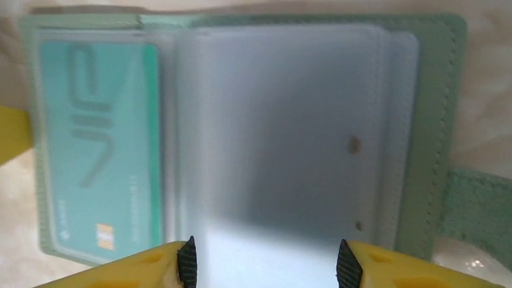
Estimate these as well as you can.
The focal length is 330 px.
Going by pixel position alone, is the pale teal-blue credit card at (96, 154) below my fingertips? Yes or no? no
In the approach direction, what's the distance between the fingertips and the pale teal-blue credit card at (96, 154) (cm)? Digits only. 4.4
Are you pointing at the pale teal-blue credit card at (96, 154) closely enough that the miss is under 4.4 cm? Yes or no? no
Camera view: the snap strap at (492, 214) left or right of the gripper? right
